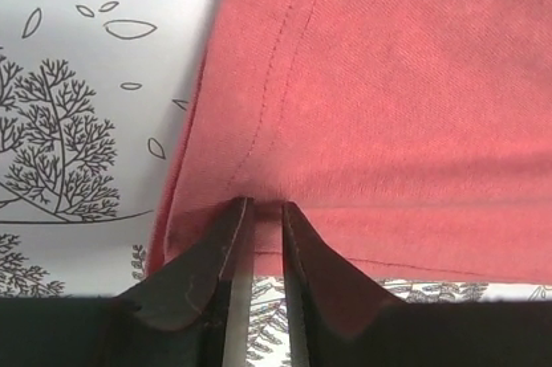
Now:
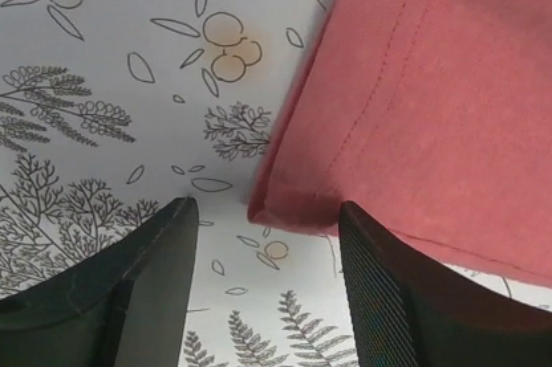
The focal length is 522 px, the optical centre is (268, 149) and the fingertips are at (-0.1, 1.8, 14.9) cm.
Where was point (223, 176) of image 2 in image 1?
[143, 15]
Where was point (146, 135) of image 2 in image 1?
out of view
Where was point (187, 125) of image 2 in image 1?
out of view
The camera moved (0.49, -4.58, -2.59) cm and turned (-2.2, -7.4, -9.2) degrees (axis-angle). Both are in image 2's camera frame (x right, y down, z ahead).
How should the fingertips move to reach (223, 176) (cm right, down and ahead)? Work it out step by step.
Same point in image 1: (143, 15)
Lens distortion: small
Corrected for the turn = (143, 15) rotated by (2.2, 7.4, 9.2) degrees = (235, -17)
Shift in y = -17 − 176 = -193 px
Pixels from centre = -17 − 149 = -166 px
Depth = (focal length × move down − pixels from centre × move ahead) ÷ shift = (522 × (-4.58) − (-166) × (-2.59)) ÷ (-193) = (-2390.76 − 429.94) ÷ (-193) = -2820.7 ÷ (-193) = 14.6 cm
Right of the camera = (x − centre x) × depth ÷ focal length = (223 − 268) × 14.6 ÷ 522 = -1.3 cm
Down from the camera = (y − centre y) × depth ÷ focal length = (176 − 149) × 14.6 ÷ 522 = 0.8 cm
From the fingertips = (right, down, depth) − fingertips = (-1.3, 0.8, 14.6) − (-0.1, 1.8, 14.9) = (-1.2, -1.0, -0.3) cm
Would closing now pinch that exact spot? maybe
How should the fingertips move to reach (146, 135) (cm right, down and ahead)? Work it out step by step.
Same point in image 1: out of view, so can't triangulate
Depth by eye ≈ 13.7 cm
Right of the camera = (x − centre x) × depth ÷ focal length = (146 − 268) × 13.7 ÷ 522 = -3.2 cm
Down from the camera = (y − centre y) × depth ÷ focal length = (135 − 149) × 13.7 ÷ 522 = -0.4 cm
From the fingertips = (right, down, depth) − fingertips = (-3.2, -0.4, 13.7) − (-0.1, 1.8, 14.9) = (-3.1, -2.2, -1.2) cm
Would closing now pinch that exact spot? no
